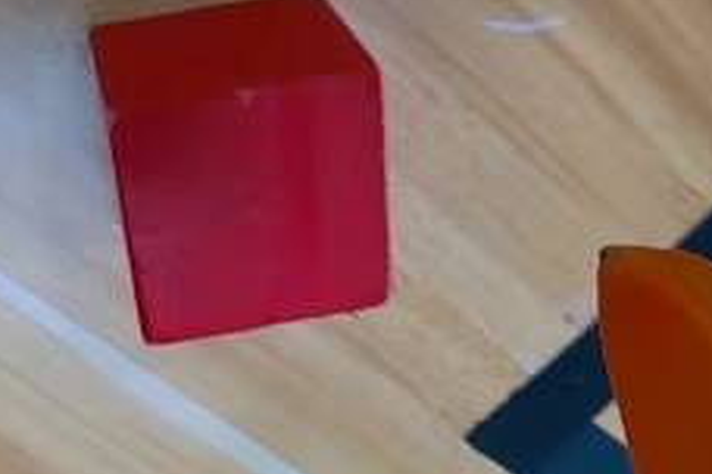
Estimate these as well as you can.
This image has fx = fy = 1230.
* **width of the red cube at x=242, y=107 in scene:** 0.039 meters
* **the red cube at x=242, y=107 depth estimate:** 0.173 meters
